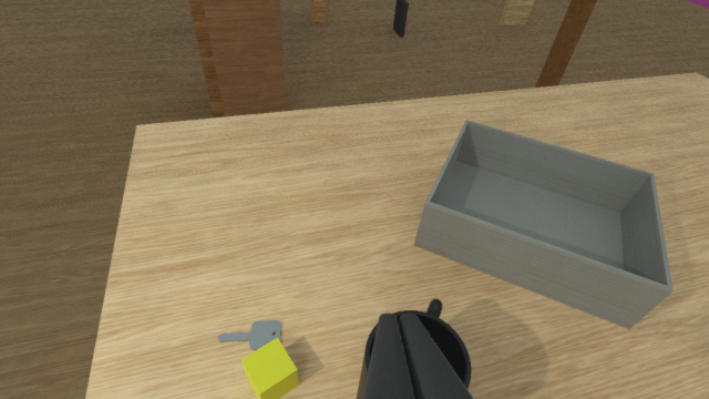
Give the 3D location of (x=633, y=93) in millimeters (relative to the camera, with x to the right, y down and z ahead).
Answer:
(535, -203, 747)

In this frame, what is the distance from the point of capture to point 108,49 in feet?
7.849

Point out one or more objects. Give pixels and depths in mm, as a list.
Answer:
- bin (553, 213): 487 mm
- block (270, 371): 298 mm
- key (256, 334): 348 mm

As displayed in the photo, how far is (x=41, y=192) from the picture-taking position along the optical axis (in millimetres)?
1490

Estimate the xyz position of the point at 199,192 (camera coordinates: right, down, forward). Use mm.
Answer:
(-190, -9, 478)

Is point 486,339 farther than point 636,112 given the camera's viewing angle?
No

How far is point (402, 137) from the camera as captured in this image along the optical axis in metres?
0.590

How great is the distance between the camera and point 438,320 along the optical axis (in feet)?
0.847

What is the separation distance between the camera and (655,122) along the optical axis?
0.673 metres

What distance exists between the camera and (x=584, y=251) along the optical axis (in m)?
0.445

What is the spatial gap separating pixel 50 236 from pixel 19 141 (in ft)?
2.200

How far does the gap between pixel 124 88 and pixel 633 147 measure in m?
2.278

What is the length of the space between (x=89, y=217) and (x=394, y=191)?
1.368 meters

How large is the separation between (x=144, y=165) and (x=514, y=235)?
17.89 inches

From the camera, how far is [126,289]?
0.376m

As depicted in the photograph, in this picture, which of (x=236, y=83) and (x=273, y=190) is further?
(x=236, y=83)

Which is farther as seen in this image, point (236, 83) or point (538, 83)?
point (538, 83)

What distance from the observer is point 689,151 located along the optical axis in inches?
24.18
